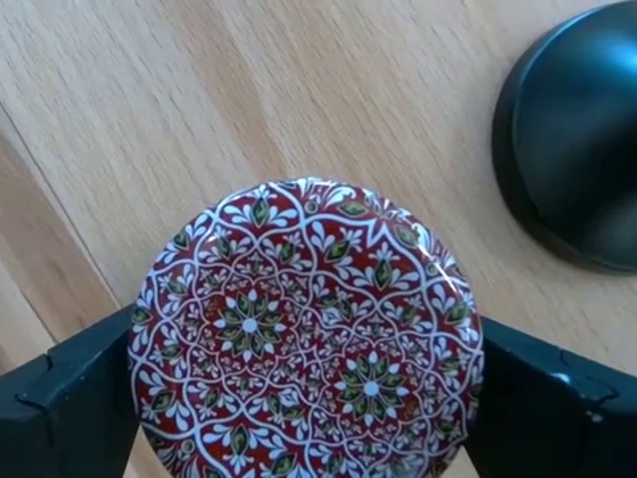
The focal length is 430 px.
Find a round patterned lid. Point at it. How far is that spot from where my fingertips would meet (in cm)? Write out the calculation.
Where the fingertips would meet: pixel (298, 313), depth: about 10.9 cm
Round patterned lid: pixel (305, 345), depth: about 7.4 cm
Forward = object depth - fingertip depth = 7.4 - 10.9 = -3.5 cm
Right of the fingertips: about -0.2 cm
Down from the fingertips: about 0.0 cm
Straight-line distance = sqrt(forward^2 + right^2 + down^2) = sqrt((-3.5)^2 + (-0.2)^2 + 0.0^2) = 3.5 cm
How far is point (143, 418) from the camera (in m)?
0.075
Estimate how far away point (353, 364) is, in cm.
7.3
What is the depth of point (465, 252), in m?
0.256
